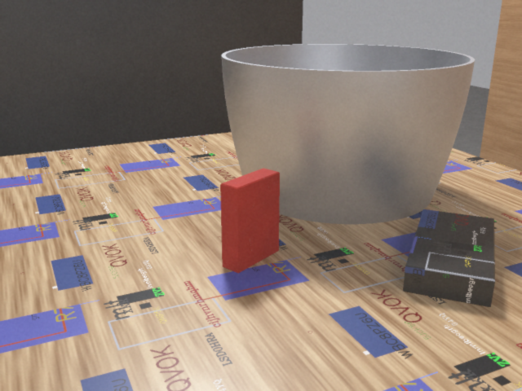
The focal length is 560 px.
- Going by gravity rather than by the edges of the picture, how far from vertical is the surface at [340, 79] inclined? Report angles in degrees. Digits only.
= 2
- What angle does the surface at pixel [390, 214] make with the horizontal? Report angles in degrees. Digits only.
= 74
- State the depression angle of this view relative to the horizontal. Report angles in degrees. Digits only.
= 20
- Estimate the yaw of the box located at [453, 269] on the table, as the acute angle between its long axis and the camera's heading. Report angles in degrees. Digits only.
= 21
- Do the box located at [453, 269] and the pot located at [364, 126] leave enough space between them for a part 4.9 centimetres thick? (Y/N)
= N
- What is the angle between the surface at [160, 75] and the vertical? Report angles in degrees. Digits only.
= 0
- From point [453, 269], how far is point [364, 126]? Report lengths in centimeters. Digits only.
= 13.5
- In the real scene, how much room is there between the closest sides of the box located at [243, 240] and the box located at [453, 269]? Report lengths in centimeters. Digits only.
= 10.0
